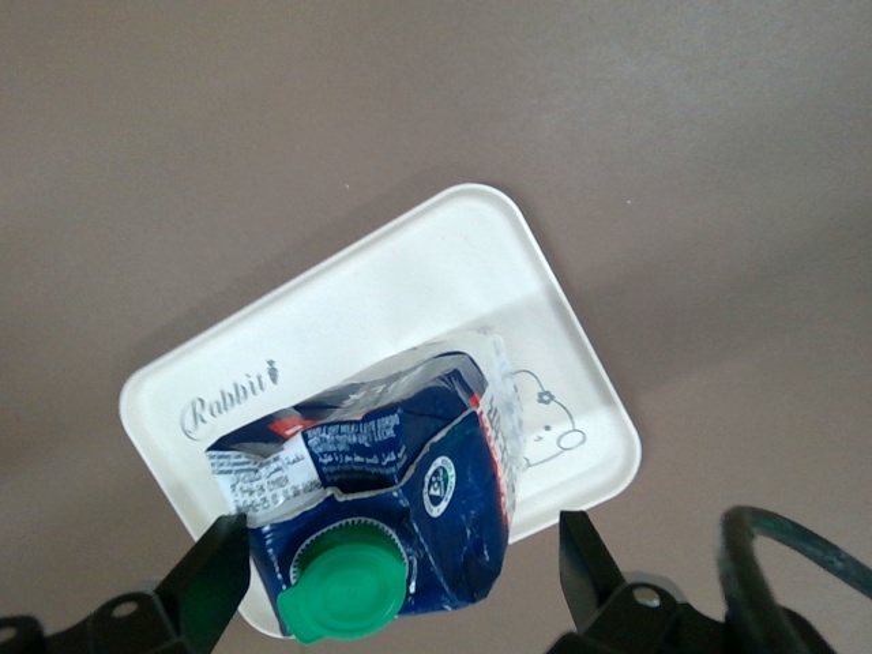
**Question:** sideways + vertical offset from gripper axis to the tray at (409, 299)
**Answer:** left: 0.6 cm / up: 5.9 cm

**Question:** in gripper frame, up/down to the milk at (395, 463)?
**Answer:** up: 2.5 cm

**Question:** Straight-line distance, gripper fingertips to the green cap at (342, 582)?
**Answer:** 3.6 cm

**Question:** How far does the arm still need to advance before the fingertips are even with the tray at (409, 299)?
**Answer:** 17.6 cm

